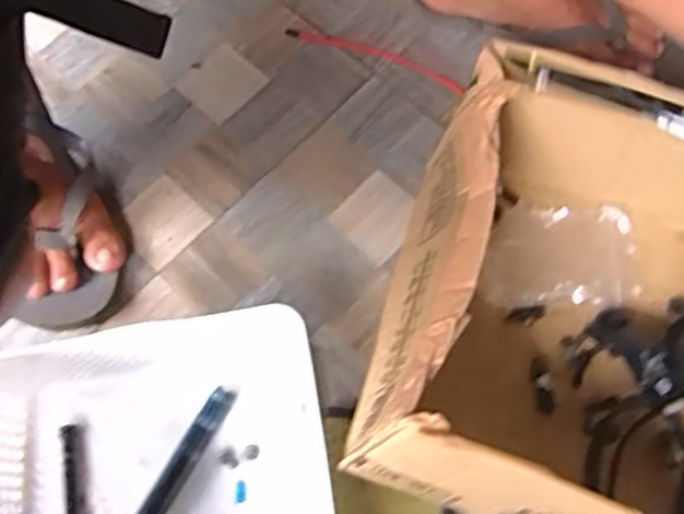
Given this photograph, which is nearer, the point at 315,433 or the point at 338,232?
the point at 315,433

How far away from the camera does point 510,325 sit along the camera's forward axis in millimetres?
589

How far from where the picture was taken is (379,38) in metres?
0.713

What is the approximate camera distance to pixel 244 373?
583 millimetres

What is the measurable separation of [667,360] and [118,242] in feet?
1.462

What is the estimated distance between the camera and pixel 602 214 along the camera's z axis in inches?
23.73

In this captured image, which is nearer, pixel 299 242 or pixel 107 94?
pixel 299 242

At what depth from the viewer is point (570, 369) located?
0.572 meters

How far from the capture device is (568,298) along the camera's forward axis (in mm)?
585

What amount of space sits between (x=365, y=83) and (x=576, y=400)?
34.2cm

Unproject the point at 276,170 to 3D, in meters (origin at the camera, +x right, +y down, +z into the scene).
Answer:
(-0.057, -0.079, 0.682)

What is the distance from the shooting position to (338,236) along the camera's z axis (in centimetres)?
65.0

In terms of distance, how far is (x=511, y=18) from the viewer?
0.654 meters

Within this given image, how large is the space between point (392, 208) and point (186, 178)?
7.39 inches

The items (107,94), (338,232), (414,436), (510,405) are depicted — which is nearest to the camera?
(414,436)

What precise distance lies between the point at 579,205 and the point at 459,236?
153mm

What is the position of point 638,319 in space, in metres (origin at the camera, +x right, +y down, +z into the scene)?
(0.230, 0.048, 0.567)

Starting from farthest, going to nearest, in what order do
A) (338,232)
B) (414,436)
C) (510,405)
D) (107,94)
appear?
(107,94) > (338,232) > (510,405) > (414,436)

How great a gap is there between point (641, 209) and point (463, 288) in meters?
0.221

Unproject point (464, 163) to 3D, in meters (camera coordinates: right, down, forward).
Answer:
(0.092, -0.070, 0.551)

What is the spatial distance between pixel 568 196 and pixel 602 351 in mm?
131

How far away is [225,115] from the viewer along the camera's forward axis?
70.2cm

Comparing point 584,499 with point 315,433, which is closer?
point 584,499
